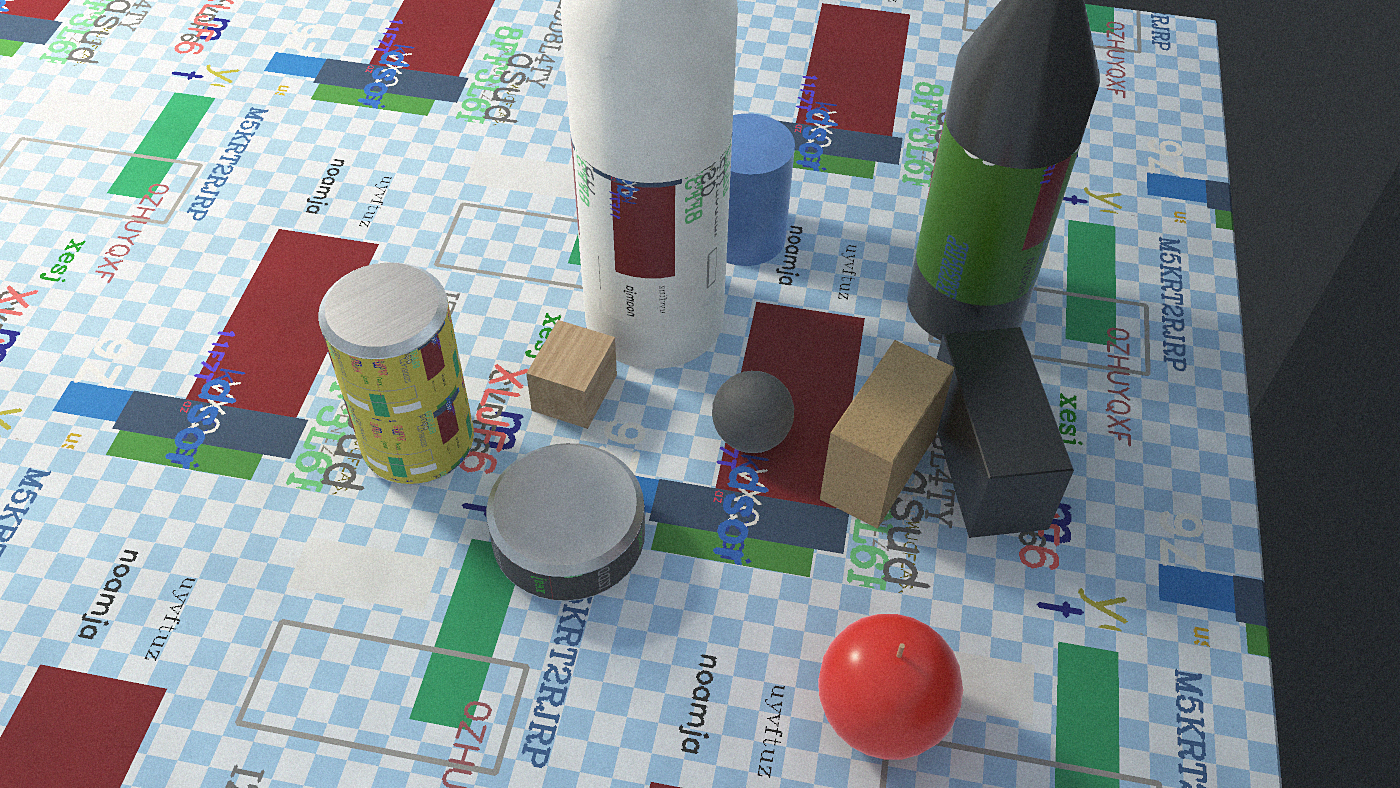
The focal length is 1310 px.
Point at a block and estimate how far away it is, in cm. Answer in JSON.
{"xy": [572, 374], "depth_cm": 75.5}
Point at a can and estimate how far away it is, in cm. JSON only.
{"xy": [399, 371], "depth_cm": 66.6}
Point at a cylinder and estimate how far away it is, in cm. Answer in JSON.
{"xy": [758, 189], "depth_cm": 80.6}
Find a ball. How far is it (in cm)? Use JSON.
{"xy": [753, 411], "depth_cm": 73.2}
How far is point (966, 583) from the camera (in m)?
0.716
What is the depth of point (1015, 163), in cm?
69.9
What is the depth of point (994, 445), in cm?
69.9
